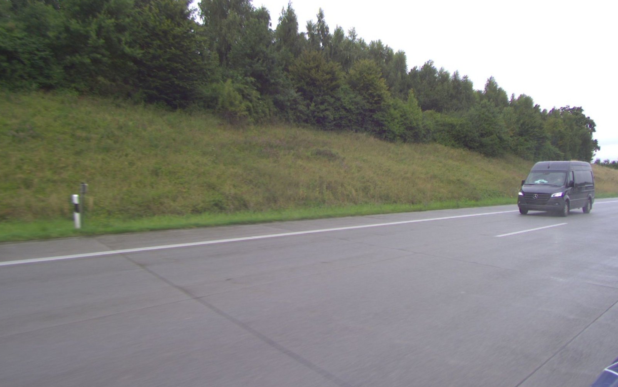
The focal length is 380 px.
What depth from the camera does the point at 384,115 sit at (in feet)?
130

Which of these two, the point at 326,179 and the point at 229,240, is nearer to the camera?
the point at 229,240

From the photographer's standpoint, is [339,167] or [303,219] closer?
[303,219]

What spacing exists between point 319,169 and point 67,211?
12535mm

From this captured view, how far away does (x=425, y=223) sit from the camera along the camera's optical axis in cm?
1373

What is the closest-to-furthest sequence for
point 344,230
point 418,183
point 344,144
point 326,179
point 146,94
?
point 344,230 → point 326,179 → point 146,94 → point 418,183 → point 344,144

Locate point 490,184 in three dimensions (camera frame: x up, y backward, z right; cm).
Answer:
(81, -3459, 1648)

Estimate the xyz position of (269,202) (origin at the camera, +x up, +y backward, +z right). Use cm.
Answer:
(-42, -1844, -188)

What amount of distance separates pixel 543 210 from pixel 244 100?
20590 mm

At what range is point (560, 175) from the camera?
19.0 metres

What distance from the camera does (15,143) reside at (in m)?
15.6

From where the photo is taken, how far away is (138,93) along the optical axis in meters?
24.7

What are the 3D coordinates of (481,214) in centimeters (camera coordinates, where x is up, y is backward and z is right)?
(-90, -1768, 798)

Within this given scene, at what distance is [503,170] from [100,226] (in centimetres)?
4302

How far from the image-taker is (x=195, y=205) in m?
15.8

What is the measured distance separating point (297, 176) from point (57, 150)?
11.5 metres

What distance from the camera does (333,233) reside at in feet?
35.3

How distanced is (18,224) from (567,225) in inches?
698

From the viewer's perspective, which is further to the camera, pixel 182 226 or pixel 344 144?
pixel 344 144

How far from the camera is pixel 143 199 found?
577 inches

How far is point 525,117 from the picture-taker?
61577mm

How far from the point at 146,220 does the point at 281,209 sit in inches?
288

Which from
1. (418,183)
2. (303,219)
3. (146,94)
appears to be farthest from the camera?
(418,183)
